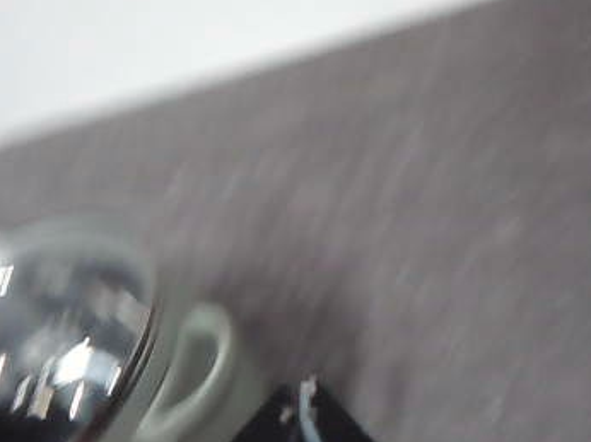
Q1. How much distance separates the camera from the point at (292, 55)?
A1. Approx. 33.6 in

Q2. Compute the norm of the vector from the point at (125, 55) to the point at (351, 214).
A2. Approx. 18.7 in

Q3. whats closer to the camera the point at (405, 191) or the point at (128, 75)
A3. The point at (405, 191)

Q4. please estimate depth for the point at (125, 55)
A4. Approx. 37.2 in

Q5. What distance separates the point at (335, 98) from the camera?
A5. Approx. 29.0 in

